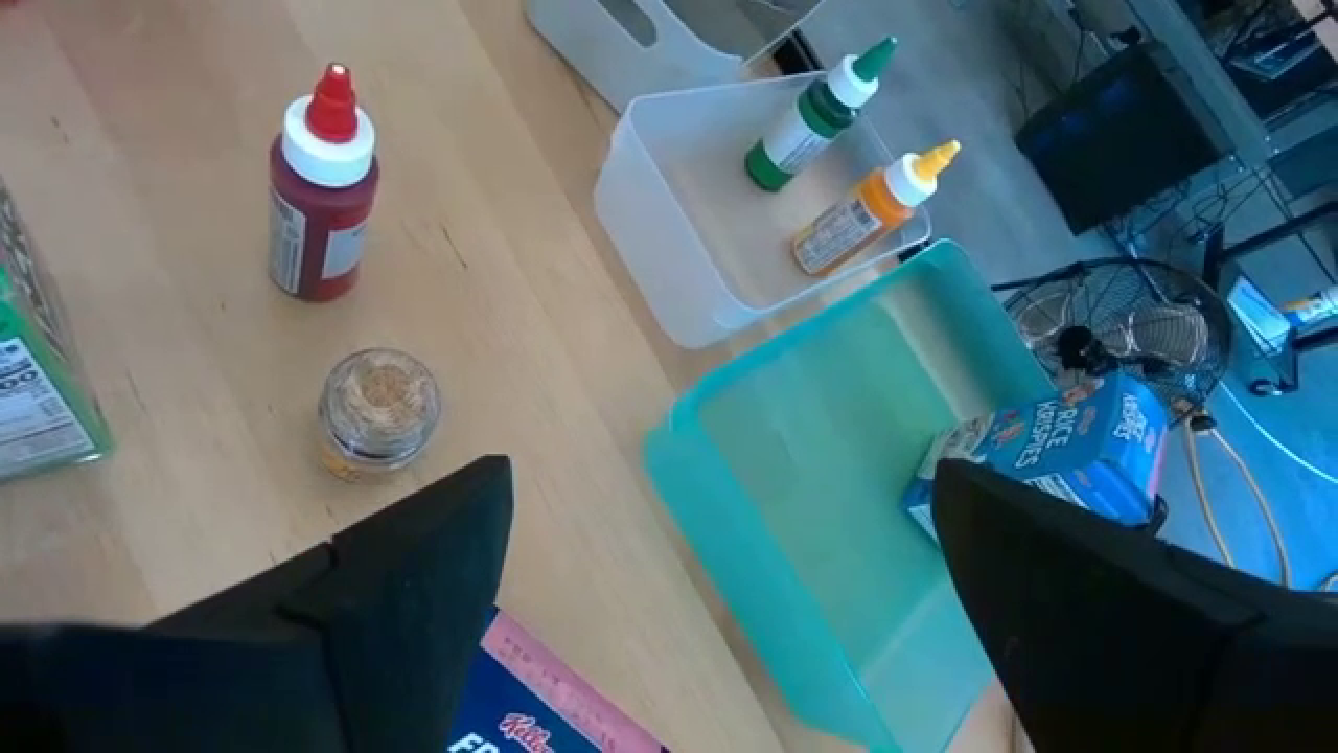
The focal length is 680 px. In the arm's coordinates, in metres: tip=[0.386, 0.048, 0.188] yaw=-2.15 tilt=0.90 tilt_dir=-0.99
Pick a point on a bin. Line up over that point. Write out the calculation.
Bin: pixel (701, 178)
Spot straight below the gripper: (467, 610)
Gap right in the image ≈ 0.115 m
Gap up in the image ≈ 0.269 m
Image right, in the arm's axes = (cos(yaw), sin(yaw)) = (cos(-2.15), sin(-2.15)) = (-0.547, -0.837)
Image up, in the arm's axes = (-sin(yaw), cos(yaw)) = (0.837, -0.547)
Move = gap right · image right + gap up · image up = 0.115 · (-0.547, -0.837) + 0.269 · (0.837, -0.547) = (0.162, -0.243) m
Target = tip + move = (0.386, 0.048) + (0.162, -0.243) = (0.548, -0.195) m
Length of the move = √(0.162² + (-0.243)²) = 0.292 m
Lined up to begin with (within 0.02 m)? 0.292 ≥ 0.02, so no
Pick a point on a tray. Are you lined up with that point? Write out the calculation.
Tray: pixel (839, 513)
Spot straight below the gripper: (467, 610)
Gap right in the image ≈ 0.206 m
Gap up in the image ≈ 0.064 m
Image right, in the arm's axes = (cos(yaw), sin(yaw)) = (cos(-2.15), sin(-2.15)) = (-0.547, -0.837)
Image up, in the arm's axes = (-sin(yaw), cos(yaw)) = (0.837, -0.547)
Move = gap right · image right + gap up · image up = 0.206 · (-0.547, -0.837) + 0.064 · (0.837, -0.547) = (-0.059, -0.207) m
Target = tip + move = (0.386, 0.048) + (-0.059, -0.207) = (0.327, -0.159) m
Length of the move = √((-0.059)² + (-0.207)²) = 0.215 m
Lined up (within 0.02 m)? 0.215 ≥ 0.02, so no
